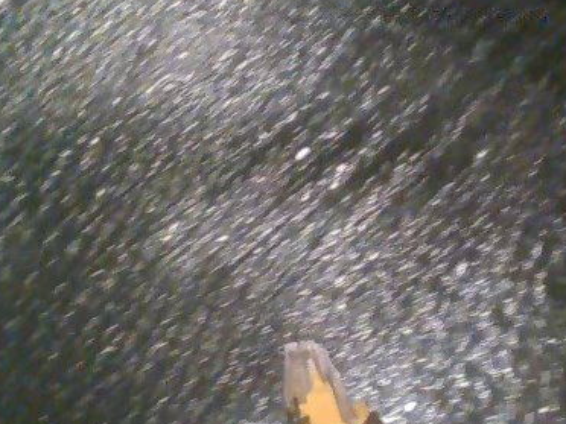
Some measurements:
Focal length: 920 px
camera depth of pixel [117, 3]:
38 cm.
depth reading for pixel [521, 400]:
39 cm.
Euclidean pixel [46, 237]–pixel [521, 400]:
21 cm.
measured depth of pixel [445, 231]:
39 cm.
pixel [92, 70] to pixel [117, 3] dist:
3 cm.
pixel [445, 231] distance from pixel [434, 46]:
8 cm.
